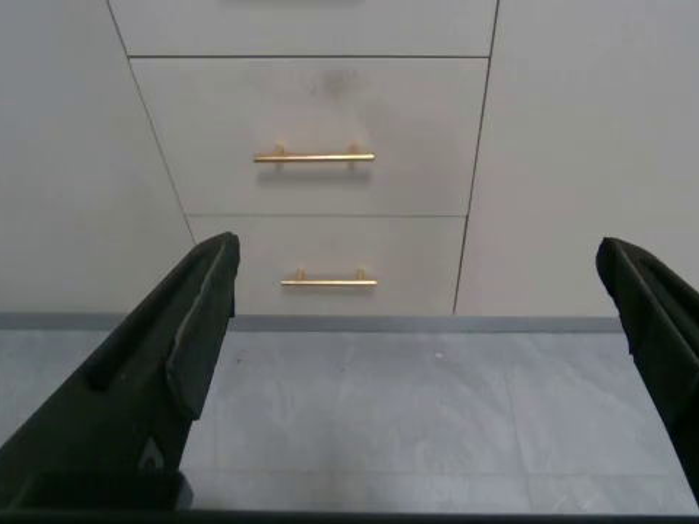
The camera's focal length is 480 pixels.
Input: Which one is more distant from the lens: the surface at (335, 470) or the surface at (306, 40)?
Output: surface at (335, 470)
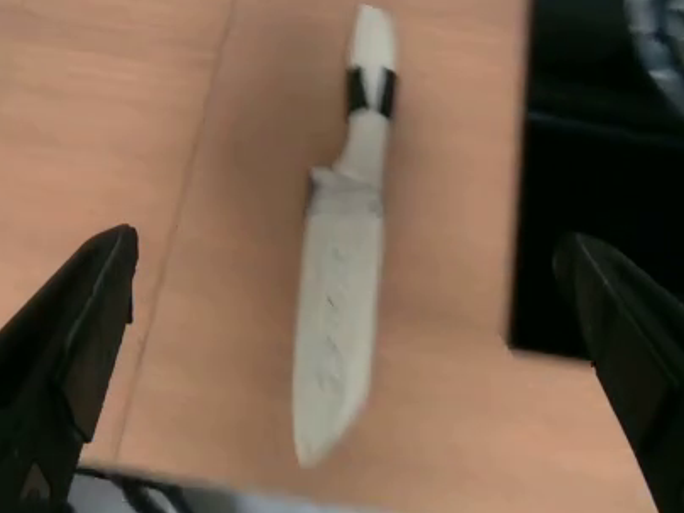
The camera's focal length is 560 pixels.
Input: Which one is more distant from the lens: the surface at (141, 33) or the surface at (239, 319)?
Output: surface at (141, 33)
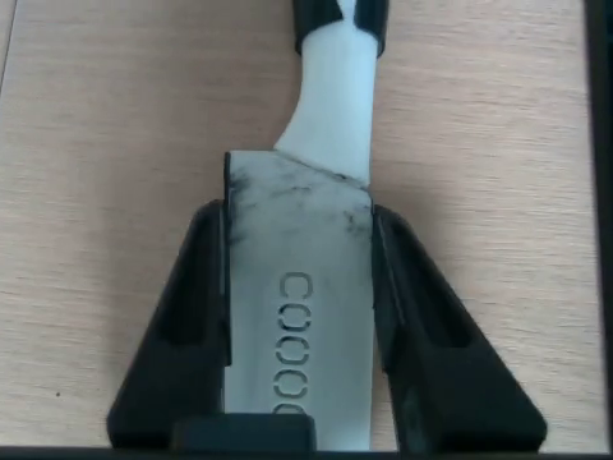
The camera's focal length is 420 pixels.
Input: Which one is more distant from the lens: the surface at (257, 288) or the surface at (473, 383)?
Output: surface at (257, 288)
